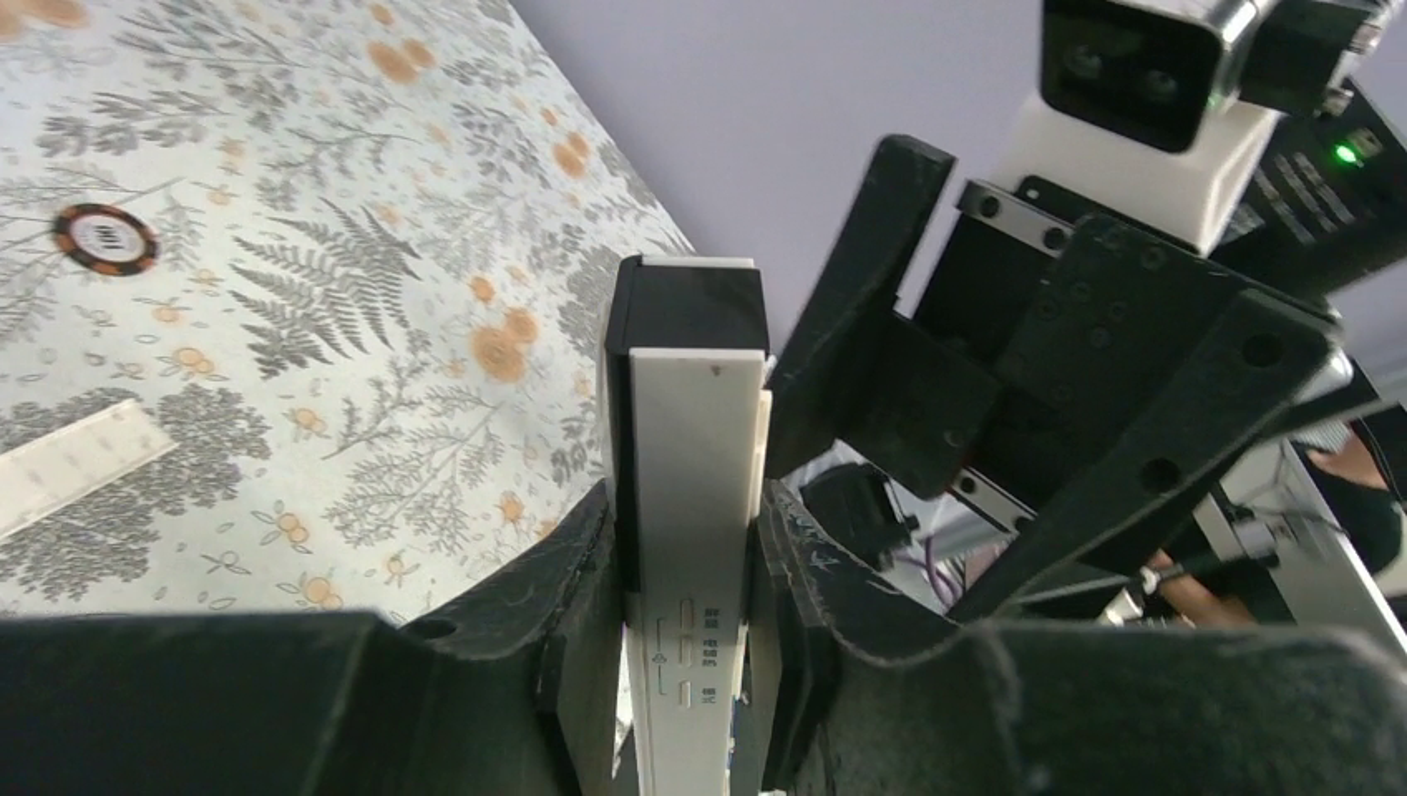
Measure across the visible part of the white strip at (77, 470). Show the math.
Real span ≈ 2.9 cm
Edge pixels: (58, 431), (88, 492)
Apparent span = √((88 − 58)² + (492 − 431)²) = 68 px
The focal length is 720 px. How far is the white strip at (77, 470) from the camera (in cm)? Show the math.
Depth = focal length × real span ÷ apparent span = 720 × 2.9 ÷ 68 = 30.7 cm
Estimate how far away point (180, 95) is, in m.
0.412
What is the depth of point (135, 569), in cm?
29.7
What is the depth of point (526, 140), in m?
0.668
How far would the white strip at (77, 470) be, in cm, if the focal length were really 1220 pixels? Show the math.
Depth = focal length × real span ÷ apparent span = 1220 × 2.9 ÷ 68 = 52.0 cm
